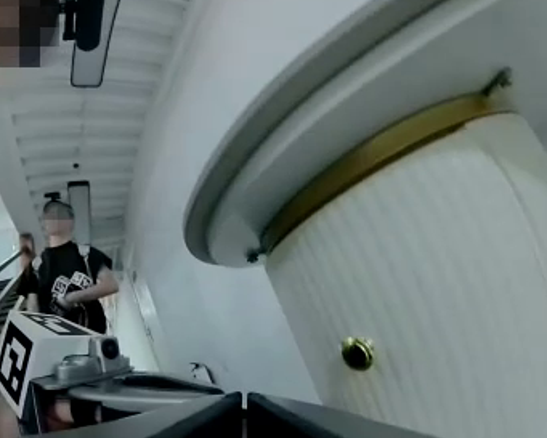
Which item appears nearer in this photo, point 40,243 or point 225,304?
point 225,304

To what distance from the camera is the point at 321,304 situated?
19.1 centimetres

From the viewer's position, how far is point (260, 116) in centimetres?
14.5

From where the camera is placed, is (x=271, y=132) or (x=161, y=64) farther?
(x=161, y=64)

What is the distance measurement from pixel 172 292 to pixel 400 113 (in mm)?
2155

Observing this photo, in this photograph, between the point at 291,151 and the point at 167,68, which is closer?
the point at 291,151

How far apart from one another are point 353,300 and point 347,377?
71 mm

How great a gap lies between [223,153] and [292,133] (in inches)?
1.83

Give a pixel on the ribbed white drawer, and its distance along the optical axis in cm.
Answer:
(456, 275), 13.2 cm

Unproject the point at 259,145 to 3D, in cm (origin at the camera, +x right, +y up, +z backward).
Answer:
(-0.9, 4.9, -16.2)

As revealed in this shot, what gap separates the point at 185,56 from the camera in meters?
1.418

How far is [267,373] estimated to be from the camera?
1.081 metres

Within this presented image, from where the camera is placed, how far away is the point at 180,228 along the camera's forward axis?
5.437 feet

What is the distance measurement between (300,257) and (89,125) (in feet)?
7.688

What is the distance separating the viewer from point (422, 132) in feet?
0.478

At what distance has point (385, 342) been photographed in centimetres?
15.3

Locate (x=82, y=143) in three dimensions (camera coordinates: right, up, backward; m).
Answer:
(-1.649, 0.757, -1.827)

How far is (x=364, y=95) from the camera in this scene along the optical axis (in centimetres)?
13.2
